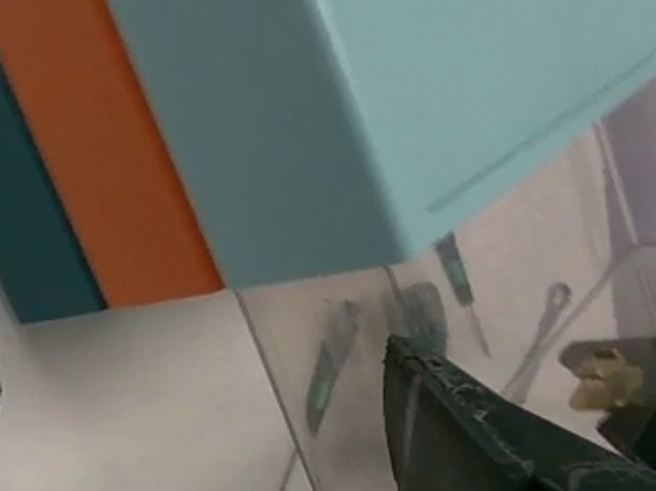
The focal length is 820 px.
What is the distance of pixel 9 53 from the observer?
0.297 m

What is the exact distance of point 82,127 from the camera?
288 mm

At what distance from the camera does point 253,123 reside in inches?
9.48

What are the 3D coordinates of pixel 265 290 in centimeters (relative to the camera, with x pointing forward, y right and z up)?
(27.3, -2.1, -1.5)

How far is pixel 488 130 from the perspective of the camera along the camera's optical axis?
0.880 feet

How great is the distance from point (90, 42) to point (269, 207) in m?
0.086

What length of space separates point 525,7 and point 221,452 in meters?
0.290

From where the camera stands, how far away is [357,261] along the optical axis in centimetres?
23.7

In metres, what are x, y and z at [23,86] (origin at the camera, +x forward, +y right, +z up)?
(0.300, -0.116, 0.061)

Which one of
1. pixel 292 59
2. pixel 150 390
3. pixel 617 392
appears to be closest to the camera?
pixel 292 59

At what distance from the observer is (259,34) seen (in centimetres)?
22.8

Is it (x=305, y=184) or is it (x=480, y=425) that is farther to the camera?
(x=305, y=184)

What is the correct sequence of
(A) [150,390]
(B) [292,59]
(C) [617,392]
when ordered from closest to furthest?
(B) [292,59] → (C) [617,392] → (A) [150,390]

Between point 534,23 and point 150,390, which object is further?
point 150,390

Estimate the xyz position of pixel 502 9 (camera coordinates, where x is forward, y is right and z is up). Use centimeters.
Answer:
(28.9, 5.9, 8.0)

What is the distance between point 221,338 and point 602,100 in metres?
0.248

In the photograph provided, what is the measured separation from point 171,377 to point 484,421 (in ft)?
1.189

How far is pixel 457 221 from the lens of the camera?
0.245 m

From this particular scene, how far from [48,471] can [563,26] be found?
301mm

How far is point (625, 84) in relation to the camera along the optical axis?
353mm

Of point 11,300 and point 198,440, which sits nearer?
point 11,300

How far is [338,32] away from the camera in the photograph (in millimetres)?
219
